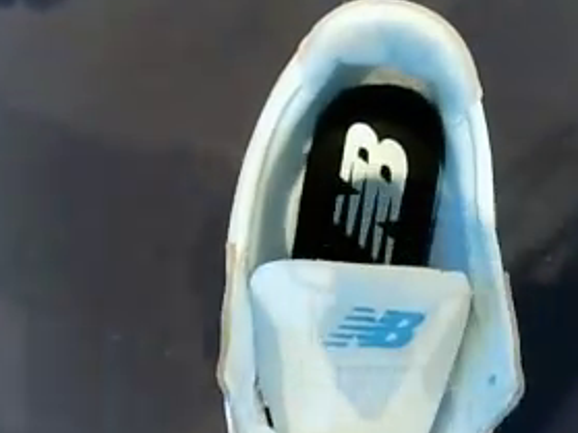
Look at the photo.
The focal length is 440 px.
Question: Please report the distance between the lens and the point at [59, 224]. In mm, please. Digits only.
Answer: 241

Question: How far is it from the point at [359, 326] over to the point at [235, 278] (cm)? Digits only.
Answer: 4.1

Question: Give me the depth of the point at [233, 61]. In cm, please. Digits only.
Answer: 23.4

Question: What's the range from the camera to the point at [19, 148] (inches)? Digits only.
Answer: 9.8

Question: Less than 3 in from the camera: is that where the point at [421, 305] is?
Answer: no

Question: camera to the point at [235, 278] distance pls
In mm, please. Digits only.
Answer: 134

